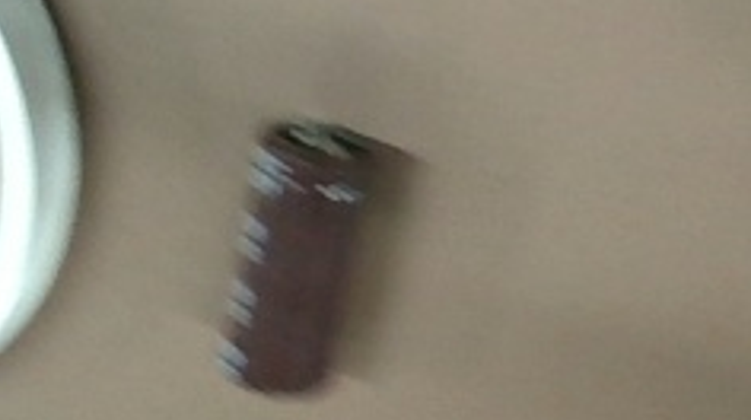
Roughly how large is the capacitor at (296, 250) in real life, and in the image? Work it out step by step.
Physical span: about 6.6 cm
Endpoints: (262, 393), (326, 124)
Span in pixels = sqrt((326 - 262)^2 + (393 - 124)^2) = 277 px
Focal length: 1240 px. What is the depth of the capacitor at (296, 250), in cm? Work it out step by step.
Distance from the camera = focal length * physical span / span in pixels = 1240 * 6.6 / 277 = 29.5 cm
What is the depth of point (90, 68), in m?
0.31
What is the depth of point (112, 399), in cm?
33.4
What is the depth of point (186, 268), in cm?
32.0
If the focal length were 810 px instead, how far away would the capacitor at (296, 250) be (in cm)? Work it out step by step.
Distance from the camera = focal length * physical span / span in pixels = 810 * 6.6 / 277 = 19.3 cm
